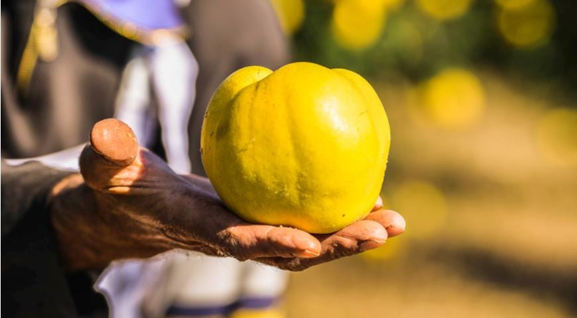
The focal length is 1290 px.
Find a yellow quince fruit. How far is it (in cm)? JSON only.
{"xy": [296, 146], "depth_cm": 65.3}
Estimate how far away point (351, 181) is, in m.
0.657
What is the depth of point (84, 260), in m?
0.814
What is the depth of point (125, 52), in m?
0.933
